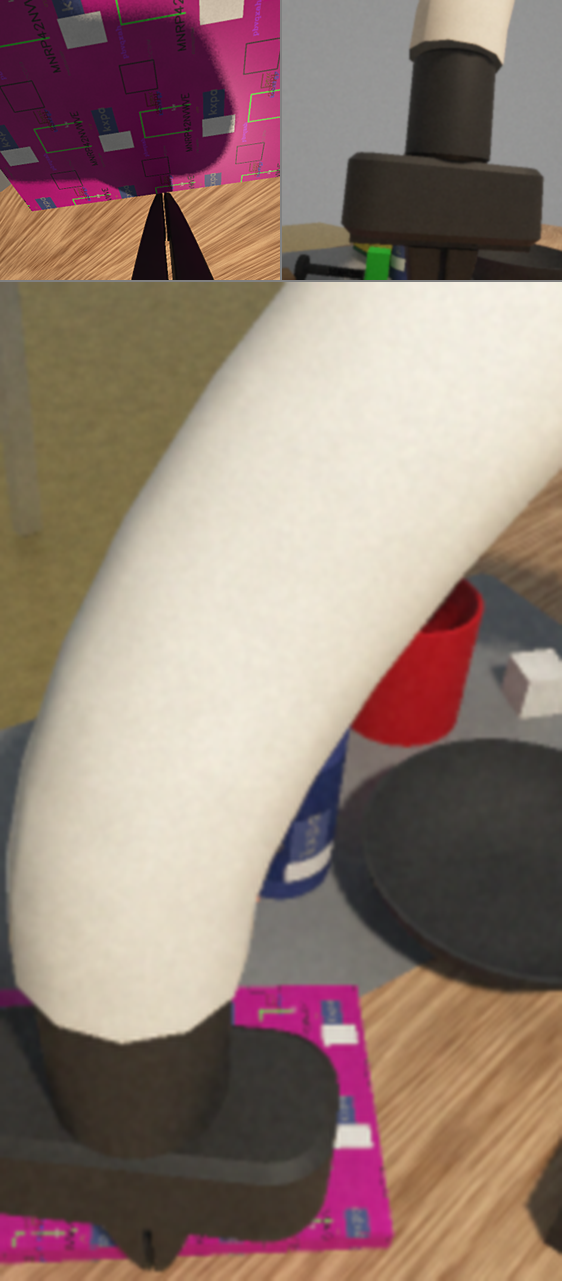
Find the depth of the point at (78, 231). Roughly is fine.
I'd say 18 centimetres.
I want to know how far the book @ (150, 91) is from the point at (242, 42). Roughly is fine.
Close to 4 centimetres.
How far is the point at (16, 242) away from the point at (31, 208)? Roughly is fine.
Looks like 7 centimetres.
the book @ (150, 91) or the point at (94, 278) nearer to camera
The book @ (150, 91), I think.
Compute the depth of the point at (74, 250) in camera coordinates. Roughly is fine.
Approximately 20 centimetres.
Find the distance between the point at (270, 149) and the camera. Roughly is fine.
About 12 centimetres.
